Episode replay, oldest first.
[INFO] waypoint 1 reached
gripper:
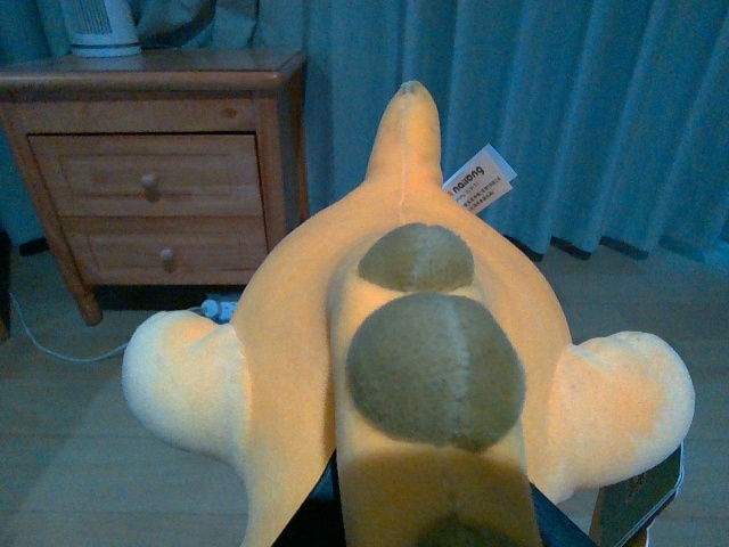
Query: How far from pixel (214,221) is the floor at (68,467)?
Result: The direct distance between the floor at (68,467) and pixel (214,221) works out to 18.1 inches.
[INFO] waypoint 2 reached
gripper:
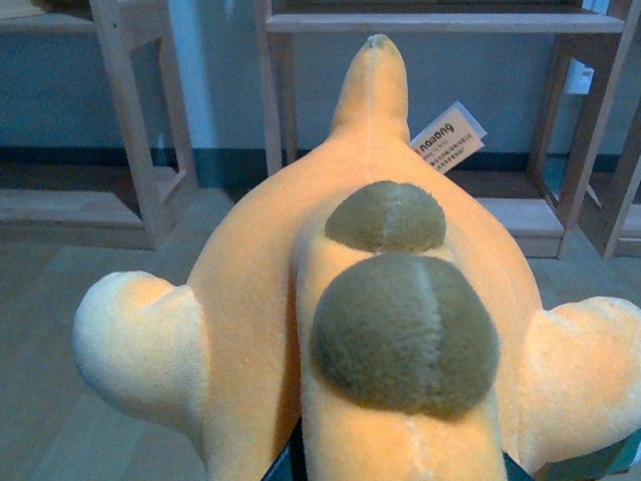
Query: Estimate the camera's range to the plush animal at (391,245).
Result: The camera sees the plush animal at (391,245) at a depth of 2.9 inches.
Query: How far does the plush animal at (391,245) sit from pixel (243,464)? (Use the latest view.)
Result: The distance of pixel (243,464) from the plush animal at (391,245) is about 2.9 inches.
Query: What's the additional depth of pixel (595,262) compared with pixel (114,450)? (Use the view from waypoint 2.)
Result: The depth offset of pixel (595,262) relative to pixel (114,450) is 12.8 inches.
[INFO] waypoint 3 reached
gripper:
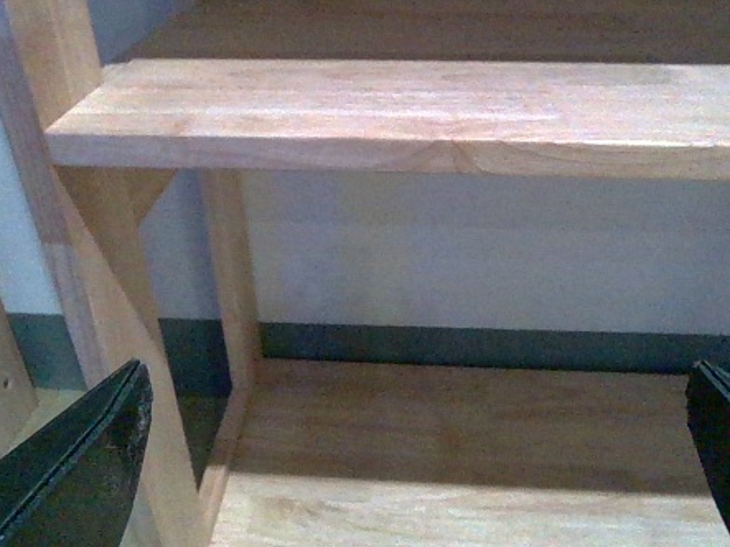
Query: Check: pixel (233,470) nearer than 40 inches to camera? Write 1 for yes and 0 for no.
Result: 1
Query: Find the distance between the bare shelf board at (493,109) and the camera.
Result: The picture puts the bare shelf board at (493,109) at a depth of 11.7 inches.
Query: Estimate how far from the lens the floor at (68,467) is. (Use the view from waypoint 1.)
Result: From where the picture was taken, the floor at (68,467) is about 27.7 inches away.
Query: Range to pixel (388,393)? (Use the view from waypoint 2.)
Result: The depth at pixel (388,393) is 2.4 inches.
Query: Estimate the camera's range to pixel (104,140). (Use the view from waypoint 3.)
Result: Relative to the camera, pixel (104,140) sits at a depth of 10.9 inches.
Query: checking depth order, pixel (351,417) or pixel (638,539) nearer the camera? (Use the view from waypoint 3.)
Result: Between pixel (638,539) and pixel (351,417), the nearer to the camera turns out to be pixel (638,539).
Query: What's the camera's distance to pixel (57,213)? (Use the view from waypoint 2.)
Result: Along the camera's viewing axis, pixel (57,213) is 43.7 inches out.
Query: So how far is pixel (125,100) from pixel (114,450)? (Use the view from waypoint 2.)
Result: The estimated distance from pixel (114,450) to pixel (125,100) is 25.5 inches.
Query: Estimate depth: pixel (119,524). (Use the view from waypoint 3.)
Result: Pixel (119,524) is at a depth of 3.6 inches.
